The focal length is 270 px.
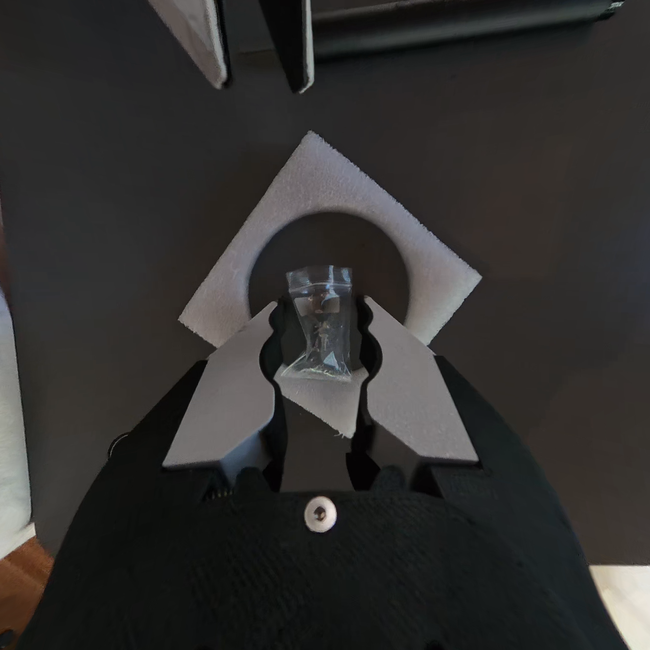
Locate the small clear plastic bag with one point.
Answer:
(318, 323)

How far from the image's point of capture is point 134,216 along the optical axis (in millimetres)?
145

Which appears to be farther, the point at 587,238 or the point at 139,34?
the point at 587,238

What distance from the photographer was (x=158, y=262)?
0.489ft

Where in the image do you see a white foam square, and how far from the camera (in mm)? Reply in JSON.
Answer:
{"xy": [337, 197], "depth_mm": 140}

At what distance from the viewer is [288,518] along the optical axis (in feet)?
0.163

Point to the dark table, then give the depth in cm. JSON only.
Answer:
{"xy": [105, 176], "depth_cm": 14.1}

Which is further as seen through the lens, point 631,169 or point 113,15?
point 631,169

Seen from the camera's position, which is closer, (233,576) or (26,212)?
(233,576)

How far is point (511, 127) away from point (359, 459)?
0.209 metres

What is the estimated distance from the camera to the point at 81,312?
0.495 ft

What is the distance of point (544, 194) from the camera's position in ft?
0.506

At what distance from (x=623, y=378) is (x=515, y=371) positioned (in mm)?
73

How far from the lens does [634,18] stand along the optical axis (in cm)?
14.2

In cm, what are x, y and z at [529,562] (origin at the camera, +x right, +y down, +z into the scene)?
(3.5, 4.1, 4.7)

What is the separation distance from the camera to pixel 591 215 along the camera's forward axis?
0.516 feet

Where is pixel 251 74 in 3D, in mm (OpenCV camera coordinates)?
(-37, -126, 137)

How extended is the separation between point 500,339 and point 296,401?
12.9cm

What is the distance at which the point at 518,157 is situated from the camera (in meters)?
0.150

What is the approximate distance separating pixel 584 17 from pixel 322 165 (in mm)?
145
